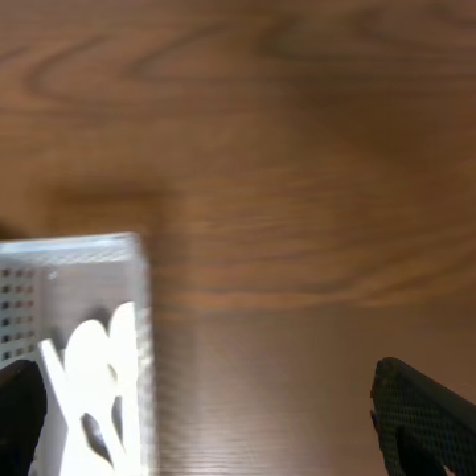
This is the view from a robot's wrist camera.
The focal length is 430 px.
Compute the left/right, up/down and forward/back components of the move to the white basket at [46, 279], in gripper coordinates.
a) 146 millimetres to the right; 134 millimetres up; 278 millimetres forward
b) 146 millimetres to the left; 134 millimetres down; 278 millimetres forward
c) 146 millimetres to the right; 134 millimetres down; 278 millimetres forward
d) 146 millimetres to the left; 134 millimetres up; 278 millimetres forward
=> b) 146 millimetres to the left; 134 millimetres down; 278 millimetres forward
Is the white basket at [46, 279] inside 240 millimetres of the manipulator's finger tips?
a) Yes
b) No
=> b) No
